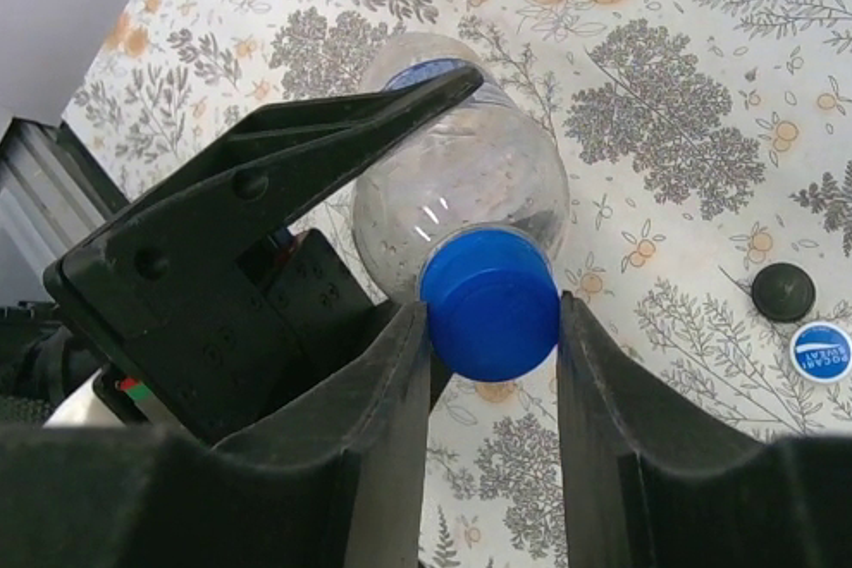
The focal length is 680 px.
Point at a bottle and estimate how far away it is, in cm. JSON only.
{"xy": [462, 210], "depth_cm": 17.9}
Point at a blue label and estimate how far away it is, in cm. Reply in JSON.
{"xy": [821, 348], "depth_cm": 31.7}
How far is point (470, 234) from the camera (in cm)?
15.5
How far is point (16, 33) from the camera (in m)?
0.62
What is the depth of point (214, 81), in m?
0.55
